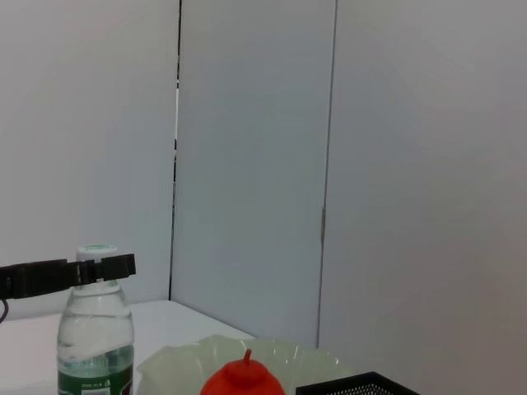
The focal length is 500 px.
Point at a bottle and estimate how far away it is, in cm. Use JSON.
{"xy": [95, 329], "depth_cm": 39.7}
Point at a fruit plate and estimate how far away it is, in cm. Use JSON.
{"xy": [179, 370], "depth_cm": 53.1}
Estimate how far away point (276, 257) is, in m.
0.739
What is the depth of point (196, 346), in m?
0.569
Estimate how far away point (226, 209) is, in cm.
83.5
